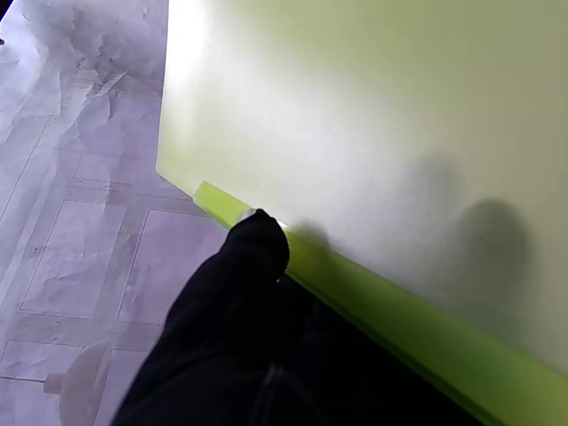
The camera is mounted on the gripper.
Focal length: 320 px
Operator: How far off is the spot at column 90, row 398 from whoever took this picture?
Robot: Approximately 538 millimetres
Operator: Tell me how far into the scene the spot at column 52, row 182 sits, measured from the camera.
Robot: Approximately 699 millimetres
Operator: Can you tell how far the spot at column 116, row 147 is from the camera?
Robot: Approximately 737 millimetres
Operator: Estimate depth: the spot at column 74, row 351.
Robot: Approximately 566 millimetres
Operator: How much distance separates the camera from the spot at column 35, row 379?
Robot: Approximately 547 millimetres
Operator: Could you work out the distance between the spot at column 90, row 398 and the spot at column 116, row 147?
Robot: Approximately 488 millimetres
Operator: Checking: how far is the spot at column 7, row 239 from my camera right now?
Robot: Approximately 650 millimetres
Operator: Give me the range from the camera to the spot at column 76, row 57.
Robot: Approximately 842 millimetres
